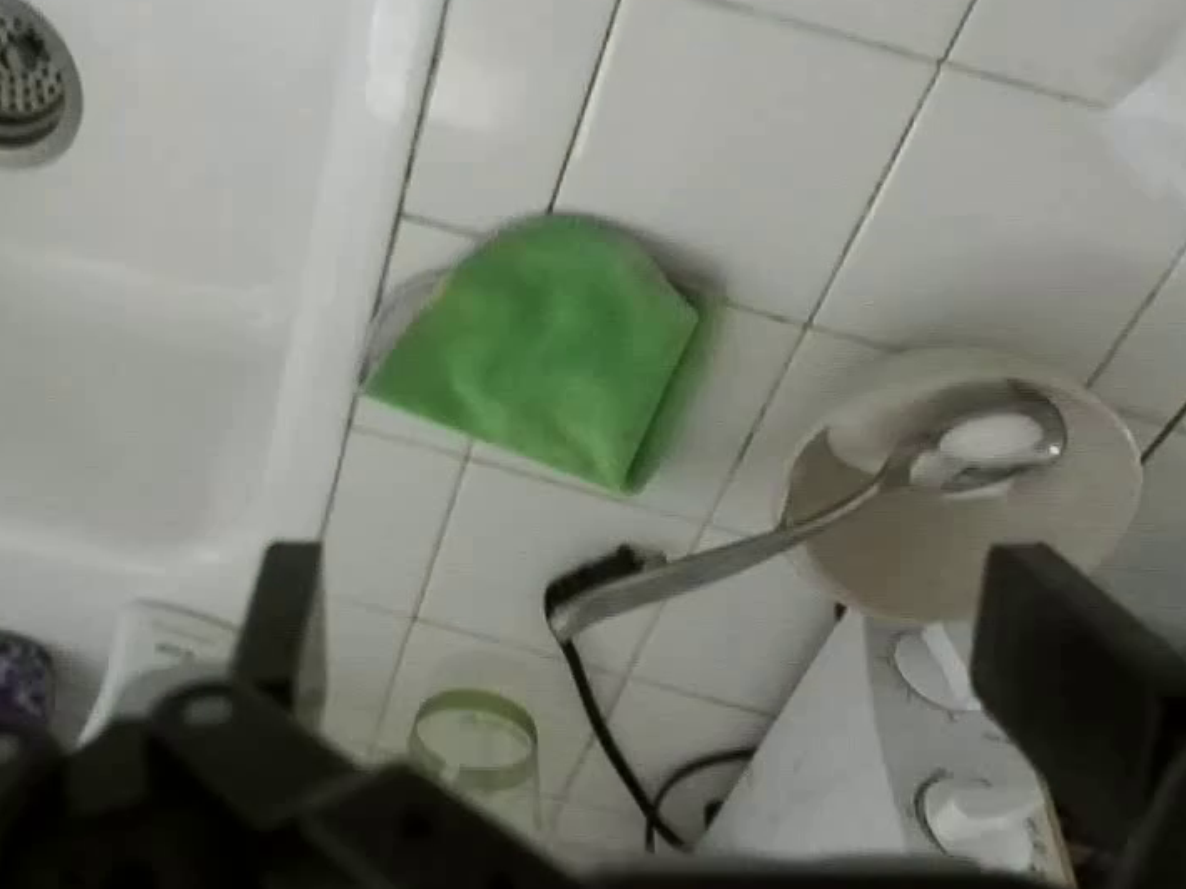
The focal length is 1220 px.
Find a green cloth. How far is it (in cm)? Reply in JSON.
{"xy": [548, 353], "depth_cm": 48.8}
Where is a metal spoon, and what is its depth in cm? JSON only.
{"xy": [988, 445], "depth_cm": 46.4}
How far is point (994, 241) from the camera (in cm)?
44.9
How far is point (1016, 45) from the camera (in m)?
0.41
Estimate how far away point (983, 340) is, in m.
0.47
